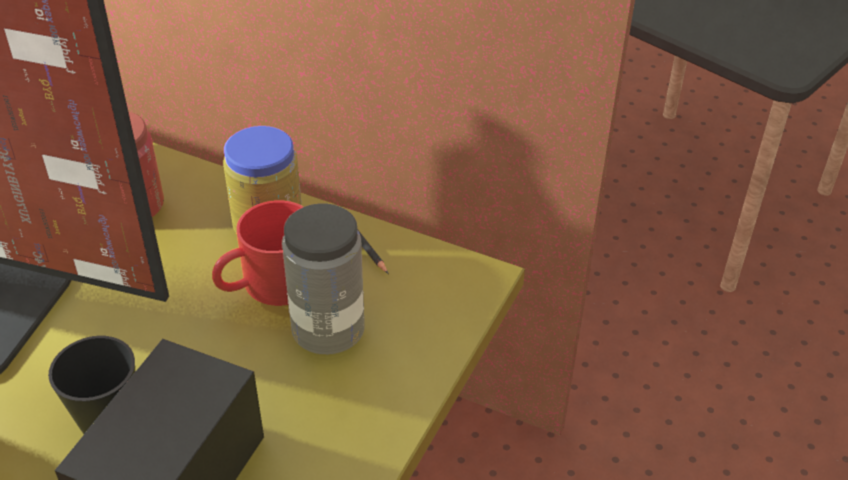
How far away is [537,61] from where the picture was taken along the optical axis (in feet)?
4.265

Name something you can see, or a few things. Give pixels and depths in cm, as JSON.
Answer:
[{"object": "jar", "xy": [260, 169], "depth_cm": 111.5}]

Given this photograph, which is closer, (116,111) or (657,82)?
(116,111)

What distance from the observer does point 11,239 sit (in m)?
1.005

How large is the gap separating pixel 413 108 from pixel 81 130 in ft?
2.061

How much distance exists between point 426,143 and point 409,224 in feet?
0.539

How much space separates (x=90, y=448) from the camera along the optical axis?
873 millimetres

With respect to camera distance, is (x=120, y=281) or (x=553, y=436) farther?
(x=553, y=436)

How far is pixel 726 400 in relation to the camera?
1.803m

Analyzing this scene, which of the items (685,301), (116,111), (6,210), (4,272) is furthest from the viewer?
(685,301)

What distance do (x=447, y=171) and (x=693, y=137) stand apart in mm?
1023

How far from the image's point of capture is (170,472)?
0.857 m

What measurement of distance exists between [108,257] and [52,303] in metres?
0.173

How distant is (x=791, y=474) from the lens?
66.76 inches

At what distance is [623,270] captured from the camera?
2.028 m

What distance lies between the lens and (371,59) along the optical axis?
1.418 meters

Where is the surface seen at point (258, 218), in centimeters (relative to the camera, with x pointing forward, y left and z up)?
(113.4, 17.6, 2.3)

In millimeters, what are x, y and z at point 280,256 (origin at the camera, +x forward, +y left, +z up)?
(1076, 145, -17)
